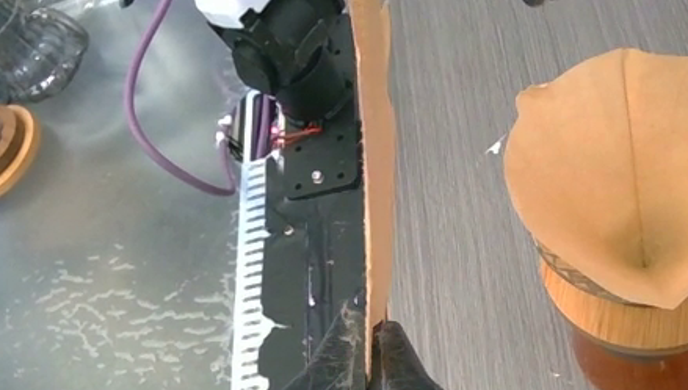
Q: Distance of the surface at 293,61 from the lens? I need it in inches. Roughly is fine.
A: 21 inches
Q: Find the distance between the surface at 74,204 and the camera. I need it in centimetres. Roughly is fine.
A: 71 centimetres
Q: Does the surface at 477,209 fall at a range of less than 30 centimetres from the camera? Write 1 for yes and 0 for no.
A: 0
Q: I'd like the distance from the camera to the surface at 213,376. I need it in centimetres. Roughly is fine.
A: 54 centimetres
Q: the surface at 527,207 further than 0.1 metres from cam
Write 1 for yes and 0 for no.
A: 1
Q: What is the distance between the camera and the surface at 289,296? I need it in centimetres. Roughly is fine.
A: 55 centimetres
